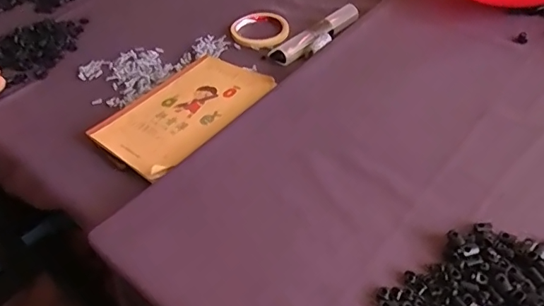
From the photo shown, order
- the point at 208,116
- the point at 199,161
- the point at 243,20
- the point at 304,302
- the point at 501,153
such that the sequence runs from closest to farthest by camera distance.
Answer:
the point at 304,302, the point at 501,153, the point at 199,161, the point at 208,116, the point at 243,20

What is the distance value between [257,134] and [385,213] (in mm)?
173

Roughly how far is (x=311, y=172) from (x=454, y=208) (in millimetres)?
144

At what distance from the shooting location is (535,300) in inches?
13.73

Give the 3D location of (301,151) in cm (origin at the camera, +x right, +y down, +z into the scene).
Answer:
(3.2, -0.2, 50.1)

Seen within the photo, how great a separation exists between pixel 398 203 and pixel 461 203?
57 mm

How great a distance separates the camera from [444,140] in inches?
19.02

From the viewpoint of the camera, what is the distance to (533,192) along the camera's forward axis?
1.415 ft

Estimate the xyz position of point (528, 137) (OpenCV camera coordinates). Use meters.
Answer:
(0.269, -0.016, 0.478)

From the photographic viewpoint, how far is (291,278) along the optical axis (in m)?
0.40

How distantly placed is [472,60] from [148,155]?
0.42 m

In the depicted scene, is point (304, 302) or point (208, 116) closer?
point (304, 302)

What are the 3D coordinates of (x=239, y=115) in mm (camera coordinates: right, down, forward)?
(-40, -47, 574)

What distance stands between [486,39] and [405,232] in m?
0.35

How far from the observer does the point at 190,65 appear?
2.286 ft

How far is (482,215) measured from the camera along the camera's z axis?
0.42 meters

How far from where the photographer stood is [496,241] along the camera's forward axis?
39.3 centimetres

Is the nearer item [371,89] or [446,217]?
[446,217]

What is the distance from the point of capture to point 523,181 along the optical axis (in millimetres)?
440

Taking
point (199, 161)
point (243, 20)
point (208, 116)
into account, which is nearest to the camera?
point (199, 161)

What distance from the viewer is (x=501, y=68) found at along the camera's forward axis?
56.3 centimetres

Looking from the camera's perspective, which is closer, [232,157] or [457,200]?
[457,200]

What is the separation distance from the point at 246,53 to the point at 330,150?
0.28m
